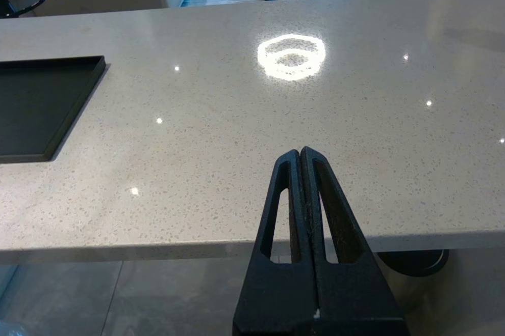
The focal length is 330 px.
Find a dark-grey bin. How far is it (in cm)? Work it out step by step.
Location: (413, 261)
Edge pixels: (386, 265), (446, 262)
Size in pixels = sqrt((446 - 386)^2 + (265 - 262)^2) = 60 px
Real size ≈ 16.1 cm
Distance from the camera = focal length * real size / size in pixels = 330 * 16.1 / 60 = 88.6 cm
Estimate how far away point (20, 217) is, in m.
0.369
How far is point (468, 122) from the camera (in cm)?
43.1
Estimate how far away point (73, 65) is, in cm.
57.1
